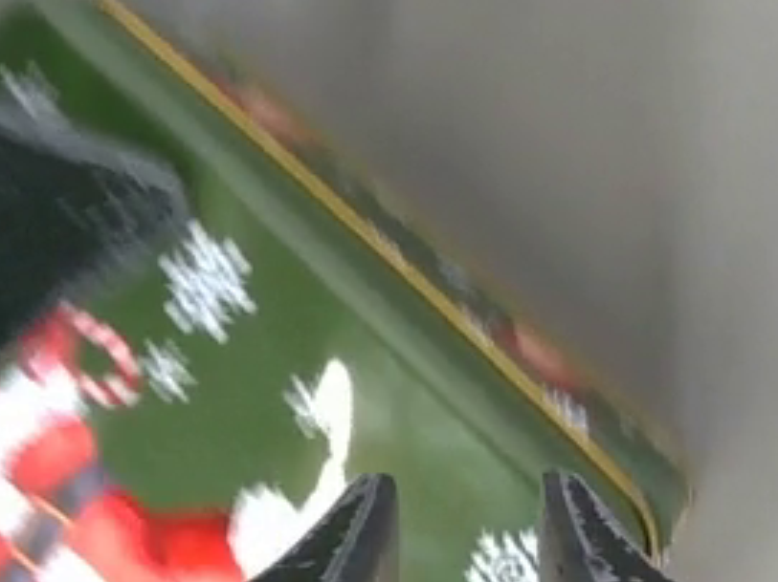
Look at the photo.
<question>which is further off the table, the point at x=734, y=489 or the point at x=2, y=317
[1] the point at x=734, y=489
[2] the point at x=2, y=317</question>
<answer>[2] the point at x=2, y=317</answer>
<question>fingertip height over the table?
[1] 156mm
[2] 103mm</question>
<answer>[2] 103mm</answer>
